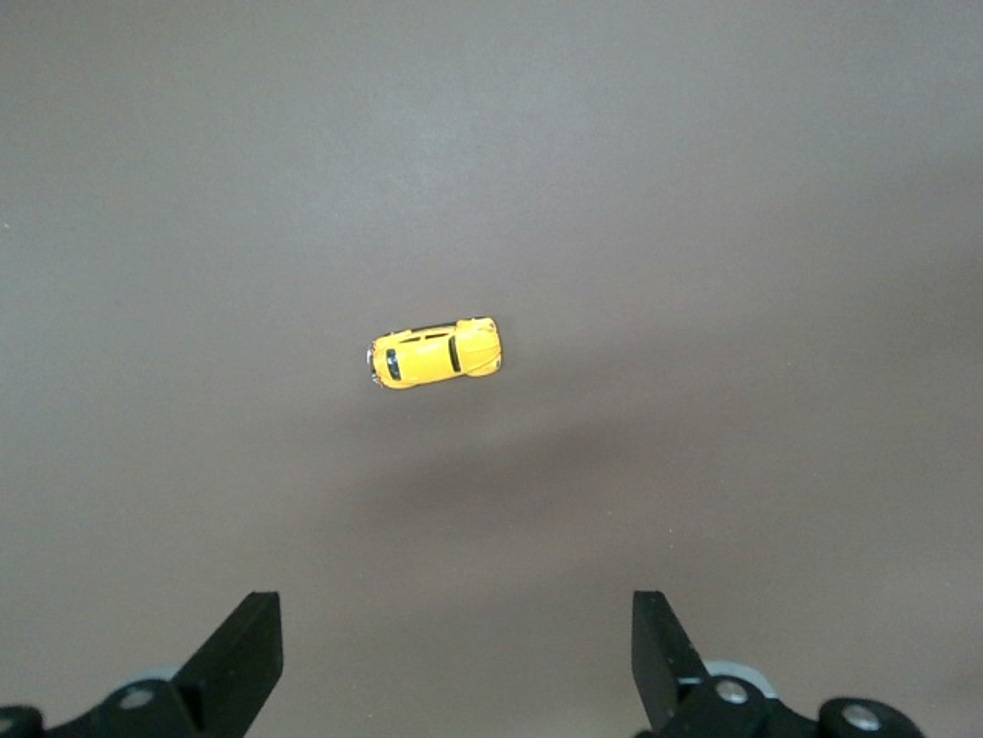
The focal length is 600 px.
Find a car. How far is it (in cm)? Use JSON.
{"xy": [410, 357], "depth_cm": 47.1}
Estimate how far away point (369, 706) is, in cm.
57.6
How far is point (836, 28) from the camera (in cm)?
46.4
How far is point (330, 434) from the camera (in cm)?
51.7
